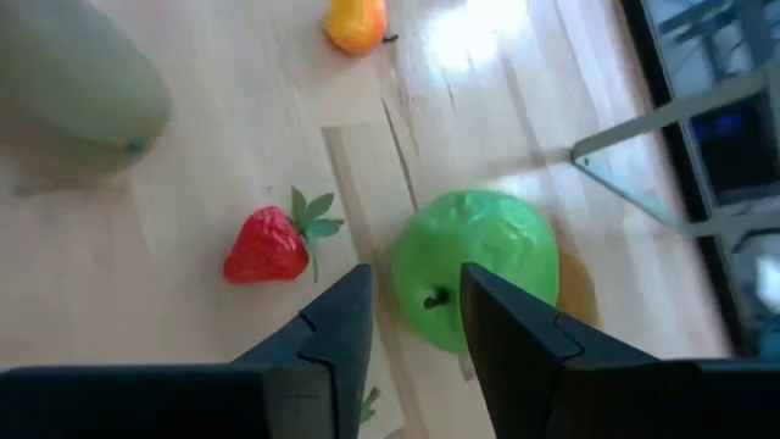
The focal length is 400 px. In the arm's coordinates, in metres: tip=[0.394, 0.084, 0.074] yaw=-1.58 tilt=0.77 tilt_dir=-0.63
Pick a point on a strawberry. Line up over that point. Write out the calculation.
Strawberry: pixel (268, 249)
Where the gripper would land: (316, 296)
Error right in the picture ≈ -0.029 m
Error up in the picture ≈ 0.016 m
Picture right, in the arm's axes = (cos(yaw), sin(yaw)) = (cos(-1.58), sin(-1.58)) = (-0.009, -1.000)
Picture up, in the arm's axes = (-sin(yaw), cos(yaw)) = (1.000, -0.009)
Move = error right * picture right + error up * picture up = -0.029 * (-0.009, -1.000) + 0.016 * (1.000, -0.009) = (0.016, 0.029) m
New position = tip + move = (0.394, 0.084) + (0.016, 0.029) = (0.410, 0.113) m
Distance to move = sqrt(0.016^2 + 0.029^2) = 0.033 m
Lined up to begin with (within 0.02 m)? 0.033 >= 0.02, so no
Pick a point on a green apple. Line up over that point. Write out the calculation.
Green apple: pixel (496, 234)
Where the gripper would land: (316, 296)
Error right in the picture ≈ 0.050 m
Error up in the picture ≈ 0.023 m
Picture right, in the arm's axes = (cos(yaw), sin(yaw)) = (cos(-1.58), sin(-1.58)) = (-0.009, -1.000)
Picture up, in the arm's axes = (-sin(yaw), cos(yaw)) = (1.000, -0.009)
Move = error right * picture right + error up * picture up = 0.050 * (-0.009, -1.000) + 0.023 * (1.000, -0.009) = (0.023, -0.050) m
New position = tip + move = (0.394, 0.084) + (0.023, -0.050) = (0.417, 0.034) m
Distance to move = sqrt(0.023^2 + (-0.050)^2) = 0.055 m
Lined up to begin with (within 0.02 m)? 0.055 >= 0.02, so no
